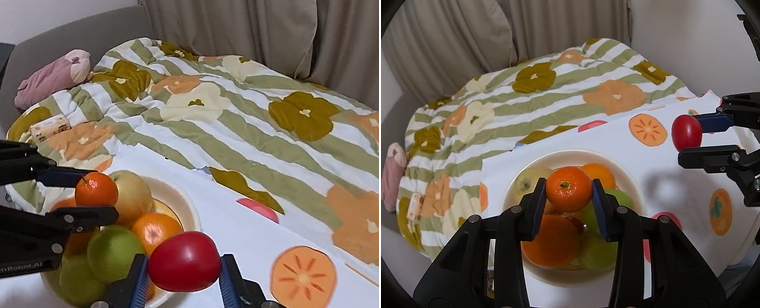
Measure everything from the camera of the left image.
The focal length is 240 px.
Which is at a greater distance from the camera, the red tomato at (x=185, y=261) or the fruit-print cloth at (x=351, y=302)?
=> the fruit-print cloth
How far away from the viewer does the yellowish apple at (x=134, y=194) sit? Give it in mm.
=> approx. 260 millimeters
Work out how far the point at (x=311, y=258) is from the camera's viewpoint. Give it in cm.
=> approx. 23.6 centimeters
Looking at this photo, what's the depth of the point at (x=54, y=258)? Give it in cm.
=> approx. 11.0 centimeters
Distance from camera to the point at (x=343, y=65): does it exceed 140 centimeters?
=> no
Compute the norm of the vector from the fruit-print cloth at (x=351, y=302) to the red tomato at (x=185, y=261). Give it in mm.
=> approx. 229 millimeters
